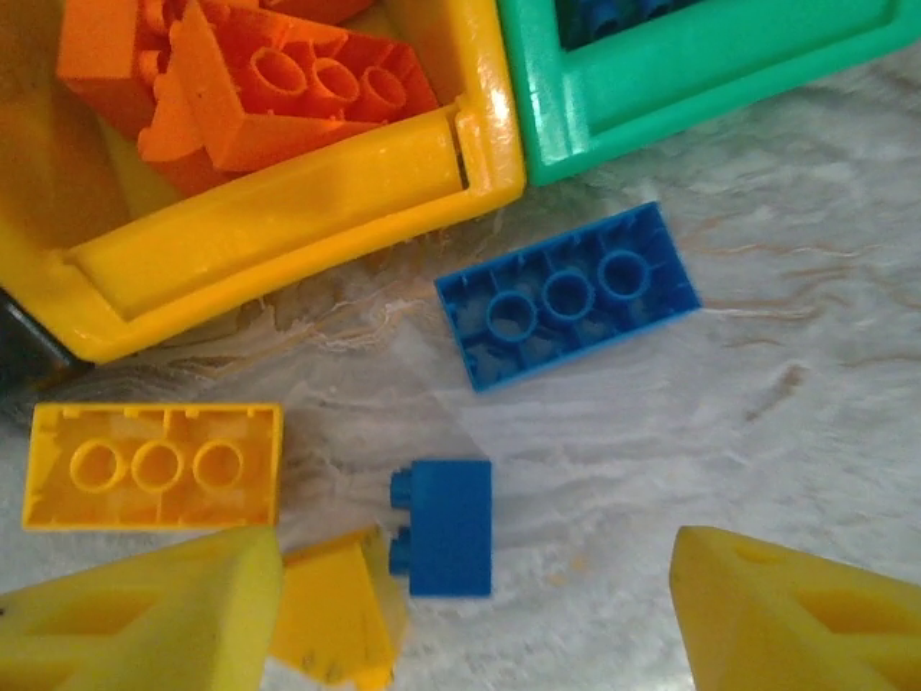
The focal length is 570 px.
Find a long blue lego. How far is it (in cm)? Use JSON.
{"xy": [566, 295], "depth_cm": 15.4}
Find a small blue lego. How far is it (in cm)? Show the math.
Location: (442, 527)
Edges: (441, 459), (441, 596)
Apparent size = 596 − 459 = 137 px
Actual size ≈ 3.1 cm
Depth = focal length × actual size / apparent size = 570 × 3.1 / 137 = 12.9 cm
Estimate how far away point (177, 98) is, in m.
0.14
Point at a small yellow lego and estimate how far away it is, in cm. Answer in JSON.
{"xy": [337, 612], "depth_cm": 12.9}
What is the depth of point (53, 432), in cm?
14.5
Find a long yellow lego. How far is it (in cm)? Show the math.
Location: (156, 462)
Edges: (26, 466), (279, 466)
Apparent size = 279 − 26 = 253 px
Actual size ≈ 6.5 cm
Depth = focal length × actual size / apparent size = 570 × 6.5 / 253 = 14.6 cm
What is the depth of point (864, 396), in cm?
16.7
